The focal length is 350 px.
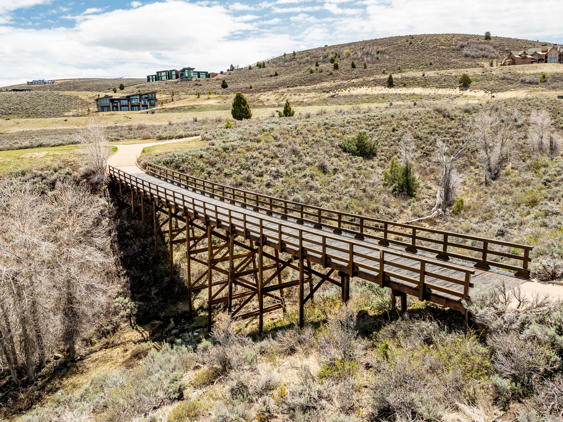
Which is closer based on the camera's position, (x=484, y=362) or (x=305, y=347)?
(x=484, y=362)

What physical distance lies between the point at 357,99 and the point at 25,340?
61236mm

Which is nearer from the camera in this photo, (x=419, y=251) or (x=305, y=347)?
(x=305, y=347)

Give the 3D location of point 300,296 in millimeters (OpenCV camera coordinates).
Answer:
(654, 2916, 12019)

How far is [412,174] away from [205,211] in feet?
67.7

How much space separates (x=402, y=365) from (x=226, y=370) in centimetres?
490

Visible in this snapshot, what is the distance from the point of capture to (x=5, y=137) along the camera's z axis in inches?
1830

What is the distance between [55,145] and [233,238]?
32.4 metres

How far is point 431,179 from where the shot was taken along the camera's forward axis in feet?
109

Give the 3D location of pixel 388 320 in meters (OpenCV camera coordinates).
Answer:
(3.01, 3.10, 9.95)

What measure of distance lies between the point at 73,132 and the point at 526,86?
6664 cm

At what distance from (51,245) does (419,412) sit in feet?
48.3

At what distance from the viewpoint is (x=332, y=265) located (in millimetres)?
10910

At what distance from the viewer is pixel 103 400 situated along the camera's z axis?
9.81 meters

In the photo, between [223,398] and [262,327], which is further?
[262,327]

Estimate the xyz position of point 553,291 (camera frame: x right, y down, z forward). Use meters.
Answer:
(6.78, 2.02, 8.77)

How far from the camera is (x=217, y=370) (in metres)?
9.69

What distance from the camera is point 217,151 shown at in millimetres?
34269

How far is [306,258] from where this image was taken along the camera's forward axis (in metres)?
11.9

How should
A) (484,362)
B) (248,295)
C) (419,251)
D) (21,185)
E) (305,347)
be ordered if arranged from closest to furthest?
(484,362) < (305,347) < (419,251) < (248,295) < (21,185)

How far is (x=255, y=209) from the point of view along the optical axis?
18.7 meters

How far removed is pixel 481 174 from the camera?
104ft

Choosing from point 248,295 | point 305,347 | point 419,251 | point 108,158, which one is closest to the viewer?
point 305,347
